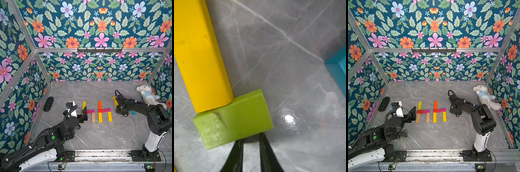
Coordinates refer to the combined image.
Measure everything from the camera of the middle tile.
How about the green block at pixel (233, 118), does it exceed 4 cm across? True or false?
false
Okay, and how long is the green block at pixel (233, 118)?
approx. 6 cm
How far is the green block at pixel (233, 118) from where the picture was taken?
approx. 8 cm
